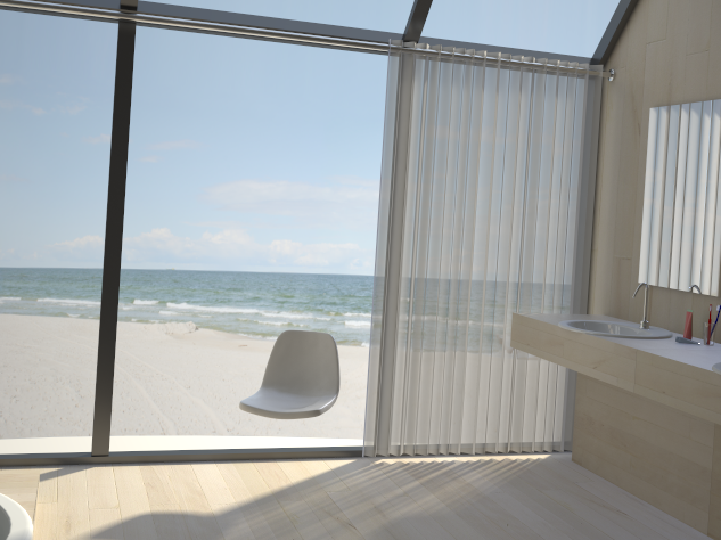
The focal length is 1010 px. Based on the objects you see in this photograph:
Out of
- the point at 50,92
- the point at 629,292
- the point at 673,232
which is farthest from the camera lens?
the point at 50,92

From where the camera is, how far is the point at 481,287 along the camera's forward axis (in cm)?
516

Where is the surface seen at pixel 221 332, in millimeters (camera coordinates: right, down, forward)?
(-2043, 909, 15220)

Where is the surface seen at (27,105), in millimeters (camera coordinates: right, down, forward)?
(-4590, -2290, 14270)

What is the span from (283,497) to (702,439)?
1805 millimetres

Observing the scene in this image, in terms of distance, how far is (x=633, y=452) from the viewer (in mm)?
4721

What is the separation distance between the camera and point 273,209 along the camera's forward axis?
15.2m

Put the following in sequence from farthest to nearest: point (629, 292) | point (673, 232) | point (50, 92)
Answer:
1. point (50, 92)
2. point (629, 292)
3. point (673, 232)

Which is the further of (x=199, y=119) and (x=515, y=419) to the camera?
(x=199, y=119)

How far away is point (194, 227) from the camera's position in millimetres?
15034

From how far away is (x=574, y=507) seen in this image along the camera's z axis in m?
4.48

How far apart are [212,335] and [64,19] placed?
4.96 metres

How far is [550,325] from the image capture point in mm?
4724

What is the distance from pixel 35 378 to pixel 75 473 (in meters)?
10.5

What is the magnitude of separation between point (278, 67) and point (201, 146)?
5.36ft

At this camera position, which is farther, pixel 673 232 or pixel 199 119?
pixel 199 119

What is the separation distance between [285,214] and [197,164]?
1.47m

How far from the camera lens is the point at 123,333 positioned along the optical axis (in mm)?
14944

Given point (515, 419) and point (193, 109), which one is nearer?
point (515, 419)

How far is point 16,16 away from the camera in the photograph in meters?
14.1

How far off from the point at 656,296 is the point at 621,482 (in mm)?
906

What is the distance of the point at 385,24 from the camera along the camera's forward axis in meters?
15.1

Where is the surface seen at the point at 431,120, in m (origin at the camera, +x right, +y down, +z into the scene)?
(0.35, -0.75, 5.03)
